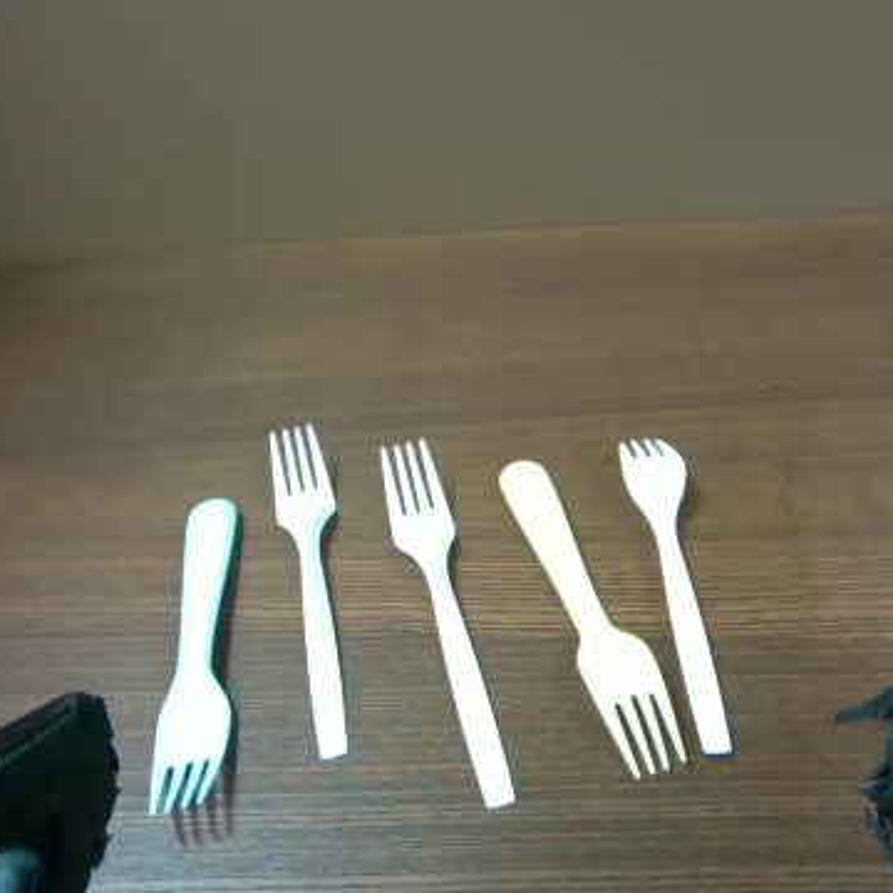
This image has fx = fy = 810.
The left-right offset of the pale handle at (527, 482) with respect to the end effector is 0.01m to the right.
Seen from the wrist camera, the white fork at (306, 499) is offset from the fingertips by 0.09m to the left.
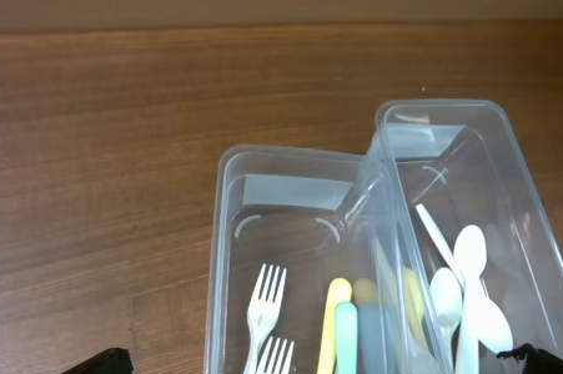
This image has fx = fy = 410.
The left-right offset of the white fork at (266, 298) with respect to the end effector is 0.06m to the left.
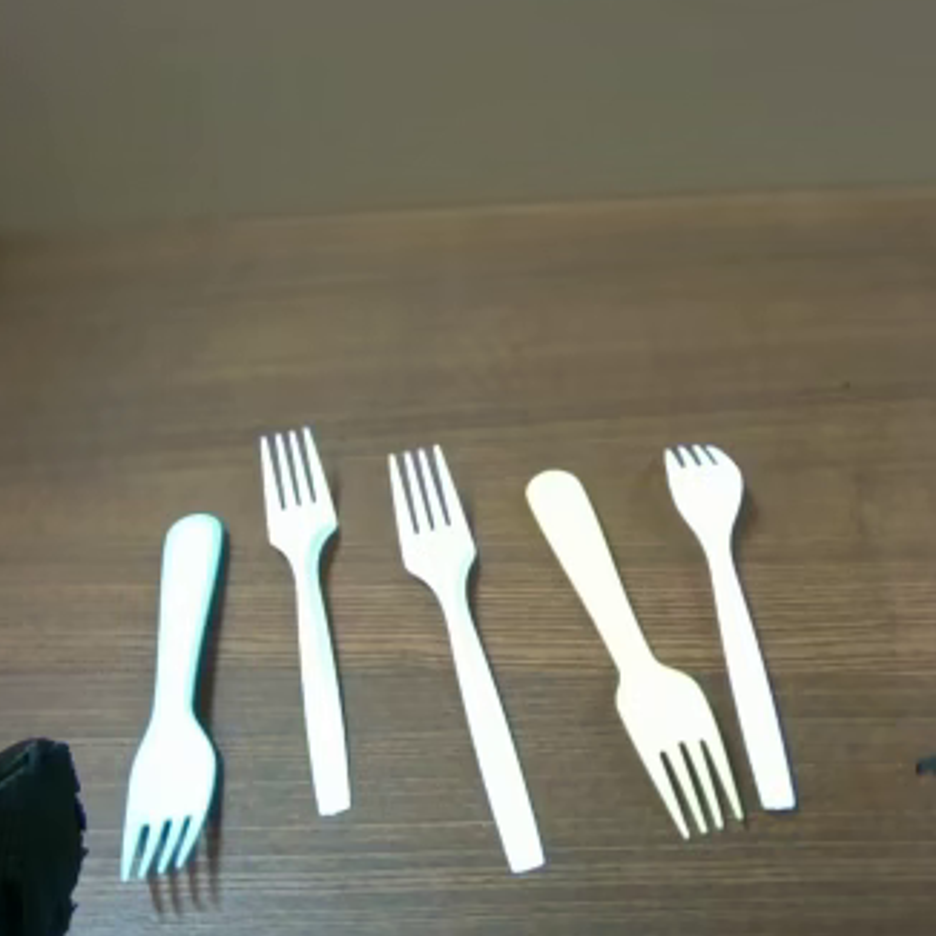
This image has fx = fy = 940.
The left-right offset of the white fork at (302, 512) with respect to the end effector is 0.09m to the left.
